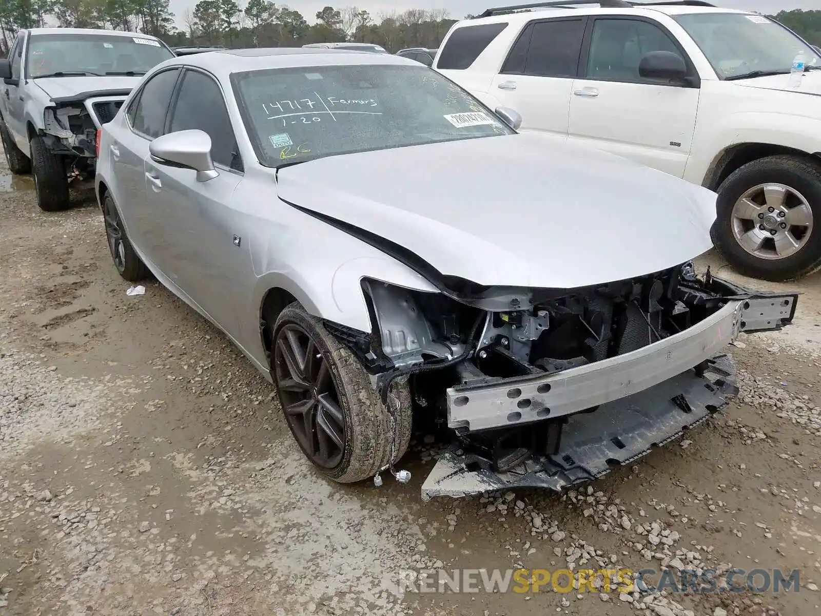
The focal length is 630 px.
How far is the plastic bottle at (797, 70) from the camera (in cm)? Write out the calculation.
Edge pixels: (800, 54), (793, 87)
Real span ≈ 25.3 cm
Span in pixels = √((800 - 793)² + (87 - 54)²) = 34 px
Depth = focal length × real span / span in pixels = 630 × 25.3 / 34 = 468.8 cm
